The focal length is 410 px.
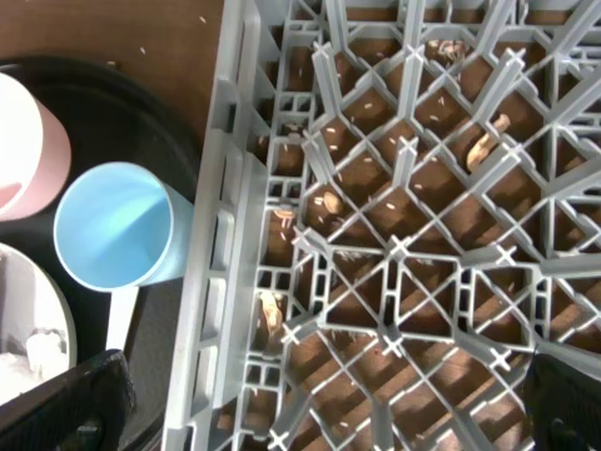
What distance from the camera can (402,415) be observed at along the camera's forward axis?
0.923 ft

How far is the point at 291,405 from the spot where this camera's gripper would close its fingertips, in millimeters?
170

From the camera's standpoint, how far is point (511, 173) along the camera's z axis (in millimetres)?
288

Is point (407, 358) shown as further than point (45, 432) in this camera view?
Yes

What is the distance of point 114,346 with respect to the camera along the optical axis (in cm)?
31.9

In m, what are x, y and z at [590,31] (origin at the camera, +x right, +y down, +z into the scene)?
(0.211, -0.141, 0.282)

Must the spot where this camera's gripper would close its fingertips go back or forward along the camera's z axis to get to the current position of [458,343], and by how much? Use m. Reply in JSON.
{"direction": "forward", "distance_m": 0.160}

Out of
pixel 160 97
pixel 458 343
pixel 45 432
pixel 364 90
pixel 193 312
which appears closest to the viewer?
pixel 45 432

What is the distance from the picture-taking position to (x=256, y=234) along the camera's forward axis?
0.961 feet

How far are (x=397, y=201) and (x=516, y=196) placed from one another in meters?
0.09

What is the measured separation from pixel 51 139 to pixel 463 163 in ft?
1.04

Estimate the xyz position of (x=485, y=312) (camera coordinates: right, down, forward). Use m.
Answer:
(0.129, 0.061, 0.276)

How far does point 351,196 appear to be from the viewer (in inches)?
12.16

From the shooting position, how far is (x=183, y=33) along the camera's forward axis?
0.36m

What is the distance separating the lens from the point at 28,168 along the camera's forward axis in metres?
0.36

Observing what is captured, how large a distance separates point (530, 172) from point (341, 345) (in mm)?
182

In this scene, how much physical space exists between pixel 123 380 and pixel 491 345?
190 millimetres

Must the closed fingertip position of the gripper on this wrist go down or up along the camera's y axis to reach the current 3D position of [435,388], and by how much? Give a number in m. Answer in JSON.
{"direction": "down", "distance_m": 0.072}

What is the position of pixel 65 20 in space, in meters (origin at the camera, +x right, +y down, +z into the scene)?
(-0.214, -0.188, 0.381)

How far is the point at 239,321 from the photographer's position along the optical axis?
10.85 inches

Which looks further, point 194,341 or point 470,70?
point 470,70

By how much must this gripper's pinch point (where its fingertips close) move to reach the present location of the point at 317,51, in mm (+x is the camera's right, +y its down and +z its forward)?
(5, -133, 135)

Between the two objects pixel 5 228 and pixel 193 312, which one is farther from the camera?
pixel 5 228

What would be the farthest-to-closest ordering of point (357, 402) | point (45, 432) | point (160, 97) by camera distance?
point (160, 97) → point (357, 402) → point (45, 432)

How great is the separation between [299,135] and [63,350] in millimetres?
245

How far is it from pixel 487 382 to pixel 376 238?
0.13 meters

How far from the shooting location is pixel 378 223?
30.1cm
